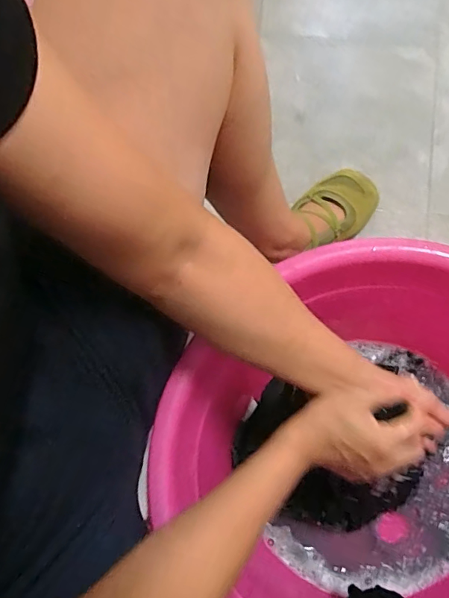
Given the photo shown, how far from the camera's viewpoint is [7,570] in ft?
0.929

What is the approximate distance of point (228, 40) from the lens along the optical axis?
376 millimetres

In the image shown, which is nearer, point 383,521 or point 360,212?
point 383,521

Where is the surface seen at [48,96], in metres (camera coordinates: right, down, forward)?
(-0.083, -0.095, 0.263)

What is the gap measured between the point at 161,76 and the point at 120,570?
33.4 cm

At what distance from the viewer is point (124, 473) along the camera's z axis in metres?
0.394

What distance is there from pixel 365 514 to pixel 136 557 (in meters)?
0.321

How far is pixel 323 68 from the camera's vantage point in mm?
802

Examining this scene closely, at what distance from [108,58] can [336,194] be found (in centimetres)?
43.1

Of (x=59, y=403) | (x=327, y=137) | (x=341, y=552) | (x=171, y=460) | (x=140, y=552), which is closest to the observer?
(x=140, y=552)

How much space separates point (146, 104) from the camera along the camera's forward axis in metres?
0.331

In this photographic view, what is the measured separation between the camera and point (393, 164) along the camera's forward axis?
73.1cm

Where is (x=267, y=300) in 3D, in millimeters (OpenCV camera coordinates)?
(37, 4, 374)

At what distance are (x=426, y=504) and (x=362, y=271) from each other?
33.7 cm

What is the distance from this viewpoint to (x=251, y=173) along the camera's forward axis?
0.477 meters

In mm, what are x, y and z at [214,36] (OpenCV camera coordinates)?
(-2, -178, 362)

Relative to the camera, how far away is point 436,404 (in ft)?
1.332

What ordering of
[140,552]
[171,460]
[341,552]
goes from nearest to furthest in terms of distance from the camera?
[140,552] → [171,460] → [341,552]

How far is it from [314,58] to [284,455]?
69.1 cm

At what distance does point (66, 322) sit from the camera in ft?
1.159

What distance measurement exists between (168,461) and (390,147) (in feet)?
1.921

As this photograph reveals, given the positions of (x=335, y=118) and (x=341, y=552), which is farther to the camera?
(x=335, y=118)

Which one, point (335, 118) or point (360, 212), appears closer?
point (360, 212)
